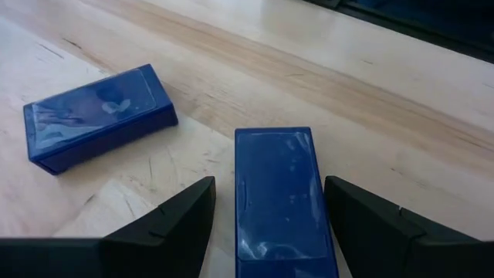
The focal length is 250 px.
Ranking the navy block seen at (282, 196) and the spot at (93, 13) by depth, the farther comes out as the spot at (93, 13).
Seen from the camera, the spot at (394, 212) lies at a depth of 7.1 cm.
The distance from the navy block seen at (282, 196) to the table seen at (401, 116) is 9.0 cm.
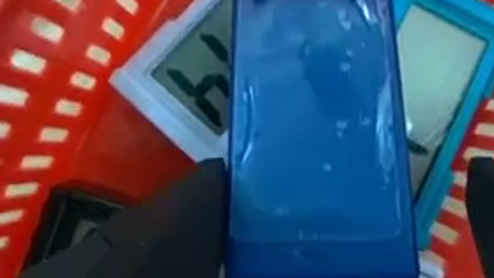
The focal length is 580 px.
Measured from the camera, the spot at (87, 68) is 13.6 cm away.
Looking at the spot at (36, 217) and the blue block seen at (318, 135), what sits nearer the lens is the blue block seen at (318, 135).
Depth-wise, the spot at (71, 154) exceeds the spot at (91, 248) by 7.6 cm.
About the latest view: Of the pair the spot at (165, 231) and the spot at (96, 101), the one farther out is the spot at (96, 101).
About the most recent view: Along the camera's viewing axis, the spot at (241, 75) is 10.7 cm out.
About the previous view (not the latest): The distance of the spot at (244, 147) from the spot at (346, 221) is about 4.8 cm.
